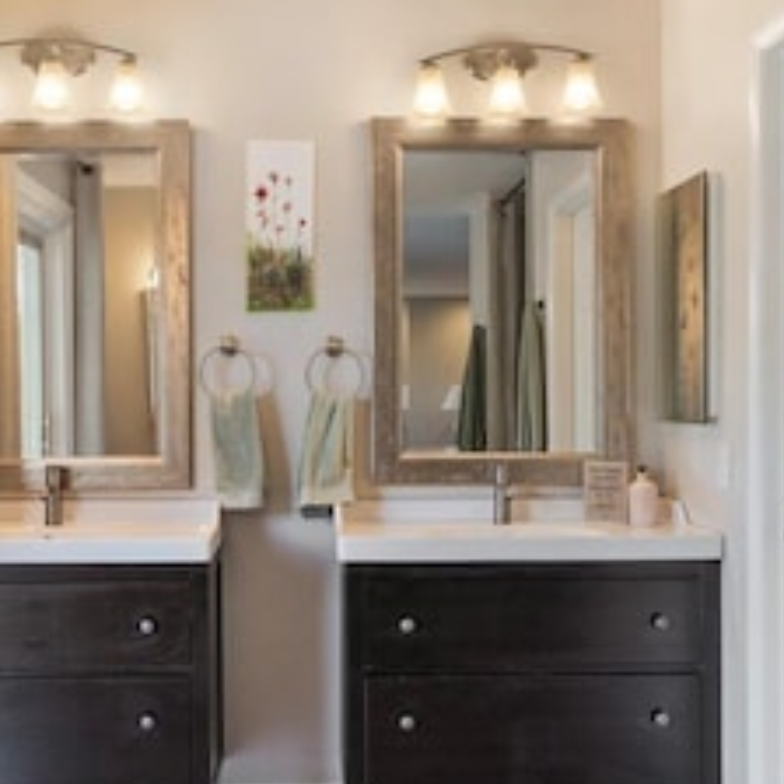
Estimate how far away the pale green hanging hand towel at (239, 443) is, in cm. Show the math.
Endpoints: (234, 393), (242, 511)
Actual size ≈ 34.7 cm
Apparent size = √((242 − 234)² + (511 − 393)²) = 118 px
Focal length ≈ 1070 px
Distance = focal length × actual size / apparent size = 1070 × 34.7 / 118 = 314.7 cm
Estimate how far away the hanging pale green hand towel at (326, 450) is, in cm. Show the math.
Endpoints: (331, 370), (324, 512)
Actual size ≈ 41.4 cm
Apparent size = √((331 − 324)² + (512 − 370)²) = 142 px
Distance = focal length × actual size / apparent size = 1070 × 41.4 / 142 = 312.0 cm
